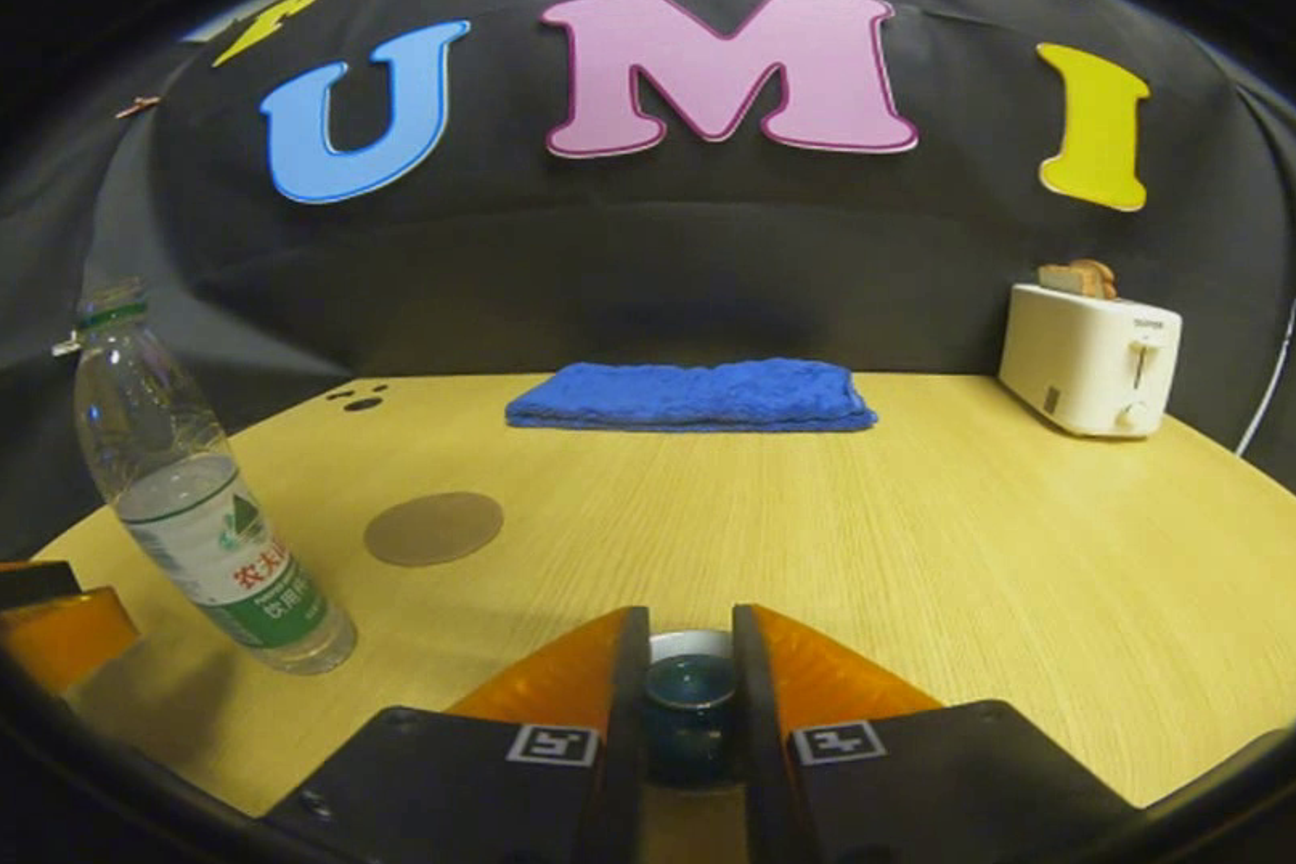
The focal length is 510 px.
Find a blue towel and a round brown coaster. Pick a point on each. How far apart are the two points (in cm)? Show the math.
Blue towel: pixel (781, 392), depth ≈ 51.9 cm
Round brown coaster: pixel (431, 529), depth ≈ 31.9 cm
Difference in the image plane ≈ 30.0 cm
Depth difference = 51.9 - 31.9 = 20.0 cm
Total distance = √(difference in the image plane² + depth difference²) = √(30.0² + 20.0²) = 36.1 cm
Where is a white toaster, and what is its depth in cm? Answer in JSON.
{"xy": [1088, 368], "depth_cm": 37.4}
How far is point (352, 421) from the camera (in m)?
0.532
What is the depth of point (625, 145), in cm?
47.8
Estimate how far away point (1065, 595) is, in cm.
21.1
